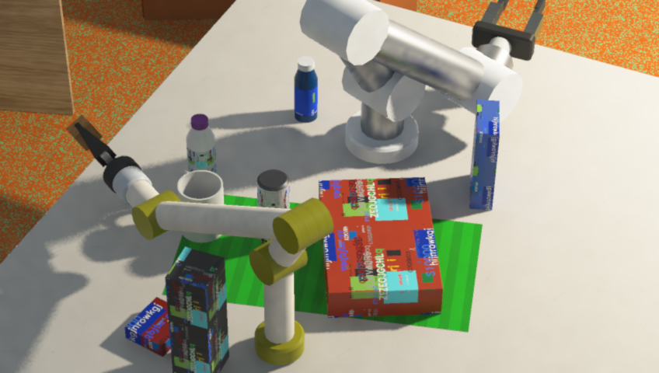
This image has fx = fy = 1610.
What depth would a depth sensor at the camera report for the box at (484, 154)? 2.69 meters
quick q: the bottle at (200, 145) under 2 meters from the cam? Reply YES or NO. NO
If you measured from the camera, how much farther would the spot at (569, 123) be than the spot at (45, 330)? 0.41 meters
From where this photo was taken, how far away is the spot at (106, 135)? 3.88 meters
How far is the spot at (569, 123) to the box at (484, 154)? 0.32 meters
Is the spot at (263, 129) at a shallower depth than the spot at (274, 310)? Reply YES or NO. NO
